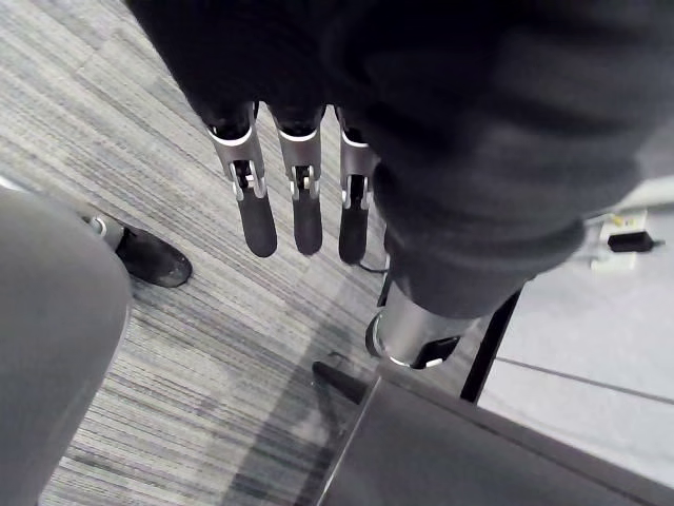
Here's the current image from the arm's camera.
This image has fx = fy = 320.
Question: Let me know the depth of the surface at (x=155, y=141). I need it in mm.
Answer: 516 mm.

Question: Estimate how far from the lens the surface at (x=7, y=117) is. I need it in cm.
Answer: The camera is 43.1 cm from the surface at (x=7, y=117).

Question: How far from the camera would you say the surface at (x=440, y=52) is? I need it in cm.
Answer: 4.0 cm or so.

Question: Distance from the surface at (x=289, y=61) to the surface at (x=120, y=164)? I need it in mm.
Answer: ~565 mm

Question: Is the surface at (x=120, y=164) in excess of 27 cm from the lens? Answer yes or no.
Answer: yes

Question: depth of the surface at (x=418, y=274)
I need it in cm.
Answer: 7.2 cm from the camera.

